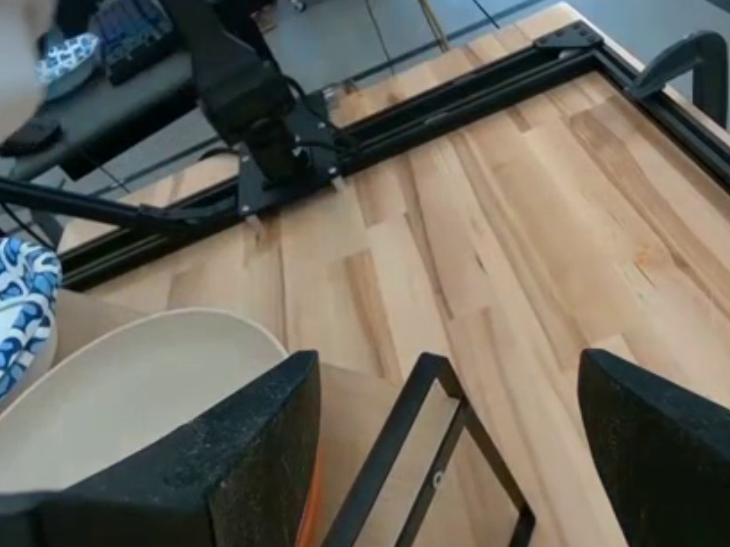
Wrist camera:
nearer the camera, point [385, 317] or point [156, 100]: point [385, 317]
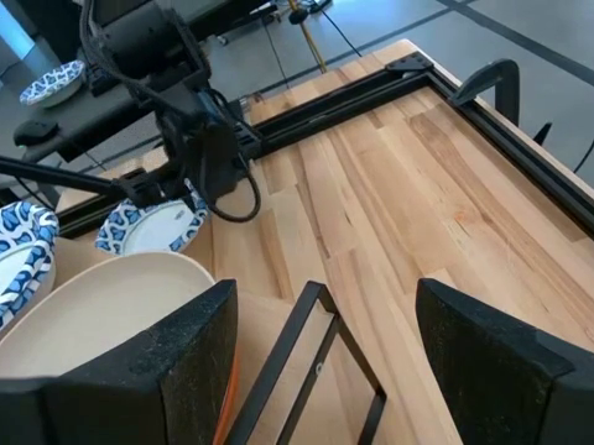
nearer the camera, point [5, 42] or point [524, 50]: point [524, 50]
